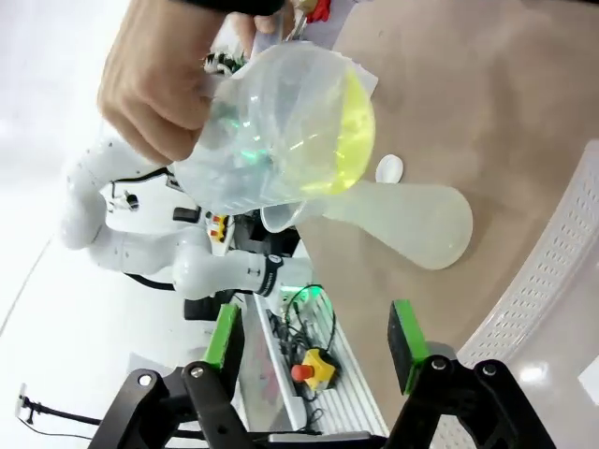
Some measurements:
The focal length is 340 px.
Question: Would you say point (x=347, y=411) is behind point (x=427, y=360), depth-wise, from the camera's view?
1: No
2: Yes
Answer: 2

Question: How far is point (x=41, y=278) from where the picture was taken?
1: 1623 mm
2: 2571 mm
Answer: 2

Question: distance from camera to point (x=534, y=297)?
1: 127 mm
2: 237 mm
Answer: 2

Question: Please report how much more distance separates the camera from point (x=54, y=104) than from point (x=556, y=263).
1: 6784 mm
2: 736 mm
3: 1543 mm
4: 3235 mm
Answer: 4

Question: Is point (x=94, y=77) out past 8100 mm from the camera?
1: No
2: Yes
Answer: 1

